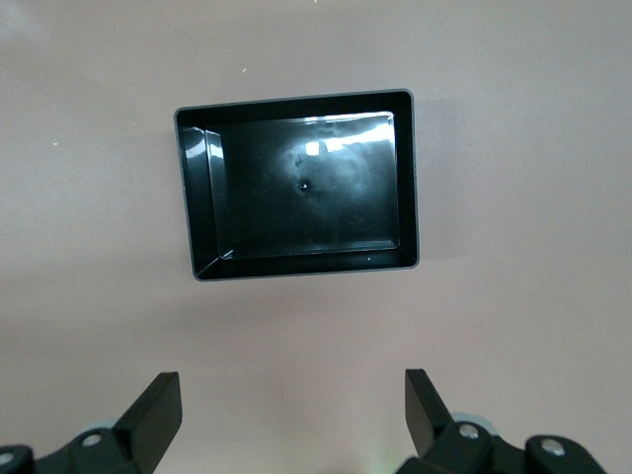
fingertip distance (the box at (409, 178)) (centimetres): 43.6
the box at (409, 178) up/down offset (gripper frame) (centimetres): up 10.1
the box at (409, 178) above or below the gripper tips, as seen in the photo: above
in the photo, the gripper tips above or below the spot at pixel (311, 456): above
